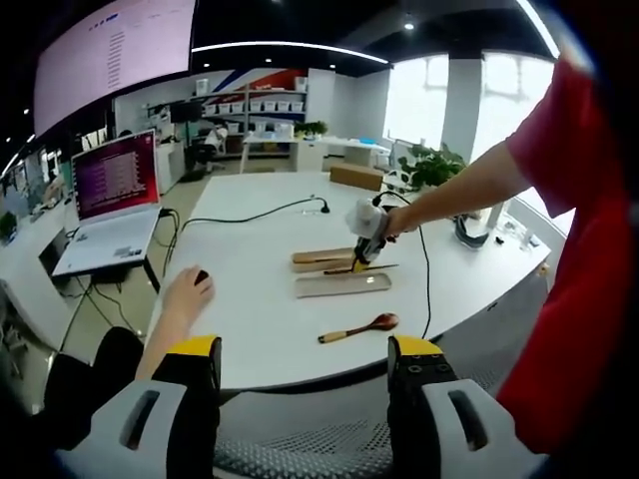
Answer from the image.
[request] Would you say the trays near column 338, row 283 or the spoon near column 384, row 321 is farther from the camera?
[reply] the trays
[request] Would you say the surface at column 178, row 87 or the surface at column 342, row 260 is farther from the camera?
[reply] the surface at column 178, row 87
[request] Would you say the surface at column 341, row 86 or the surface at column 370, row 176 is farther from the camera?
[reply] the surface at column 341, row 86
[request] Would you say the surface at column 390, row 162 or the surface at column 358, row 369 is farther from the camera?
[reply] the surface at column 390, row 162
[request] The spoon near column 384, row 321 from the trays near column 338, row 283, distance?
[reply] 0.149 m
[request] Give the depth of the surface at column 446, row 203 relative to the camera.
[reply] 0.314 m
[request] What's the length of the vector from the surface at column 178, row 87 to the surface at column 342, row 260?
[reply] 6.663 m
